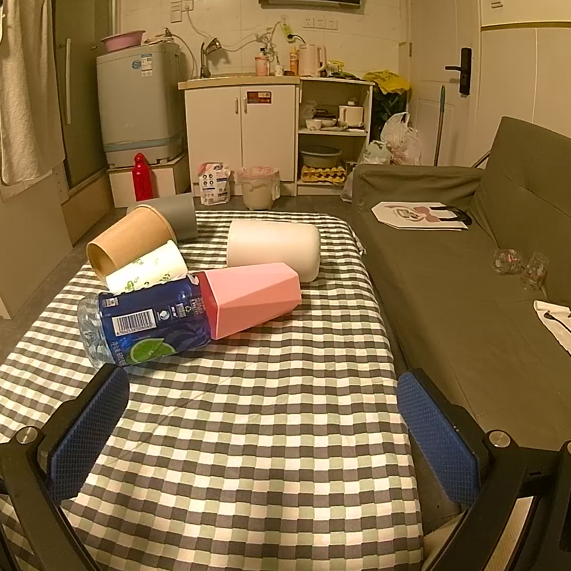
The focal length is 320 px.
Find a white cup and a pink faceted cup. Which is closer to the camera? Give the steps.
White cup: at (273, 248), depth ≈ 34.4 cm
Pink faceted cup: at (254, 297), depth ≈ 28.0 cm
Depths: 28.0 < 34.4
Closer: pink faceted cup
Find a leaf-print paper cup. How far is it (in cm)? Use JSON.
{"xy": [150, 269], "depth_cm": 30.2}
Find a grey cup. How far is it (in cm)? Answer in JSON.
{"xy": [176, 214], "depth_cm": 44.0}
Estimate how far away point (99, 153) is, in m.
1.797
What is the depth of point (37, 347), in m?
0.275
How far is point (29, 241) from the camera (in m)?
1.154
